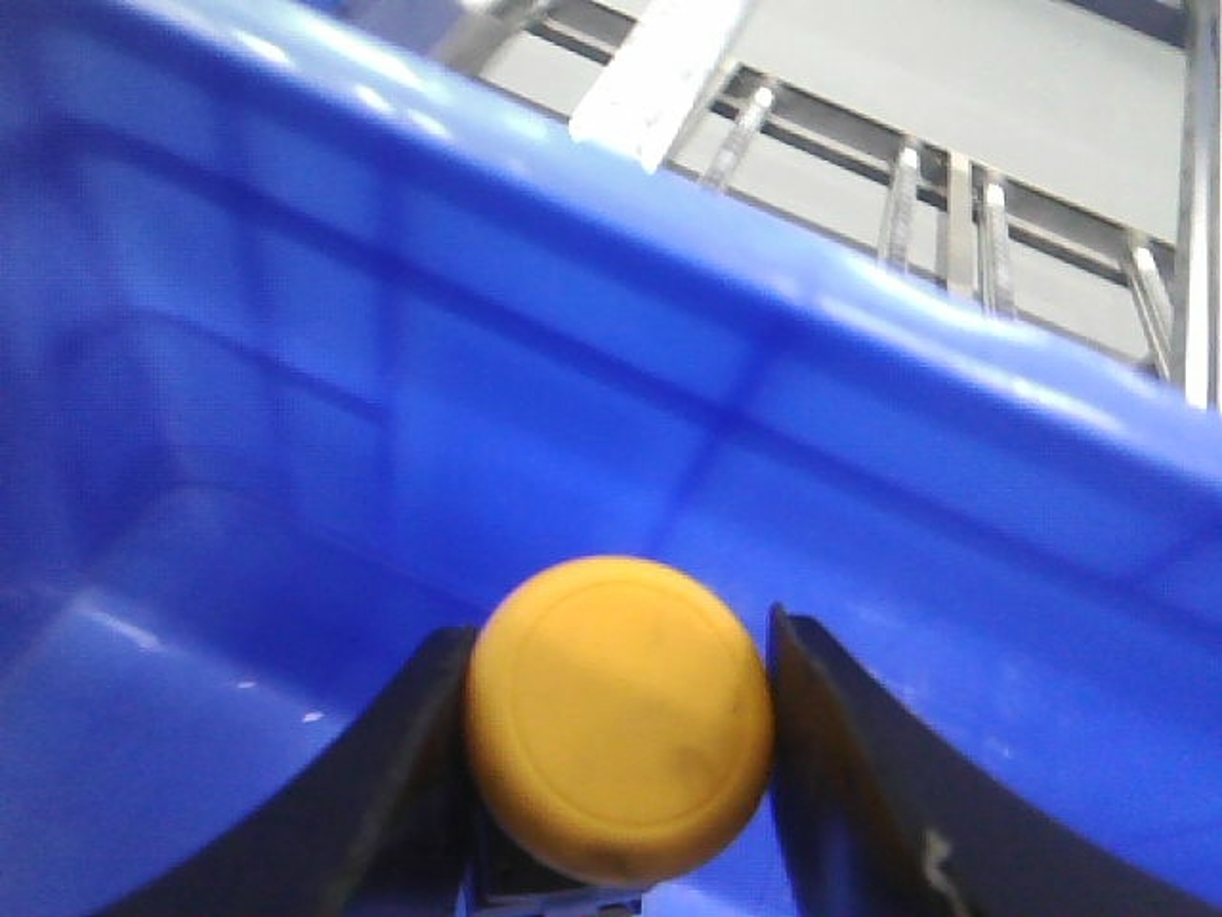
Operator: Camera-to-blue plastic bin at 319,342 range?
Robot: approx. 18.8 cm
